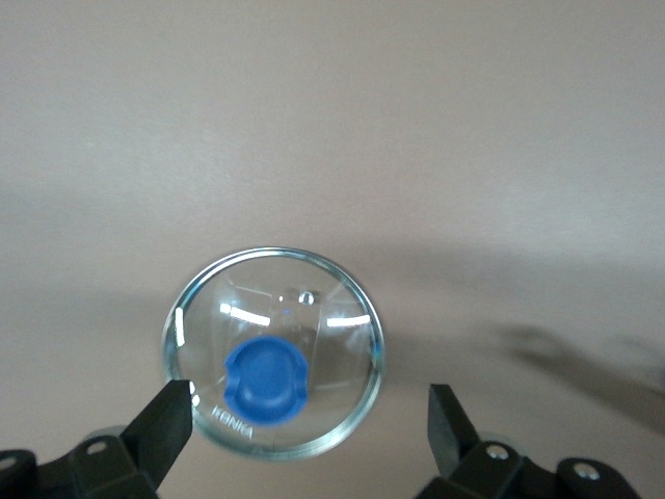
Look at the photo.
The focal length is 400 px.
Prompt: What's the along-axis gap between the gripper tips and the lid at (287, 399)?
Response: Roughly 0.086 metres.

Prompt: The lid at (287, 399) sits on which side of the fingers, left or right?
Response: From what I can see, left.

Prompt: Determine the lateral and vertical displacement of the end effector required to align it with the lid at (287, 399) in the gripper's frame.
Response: Move the gripper 0.020 metres to the left and 0.037 metres down.

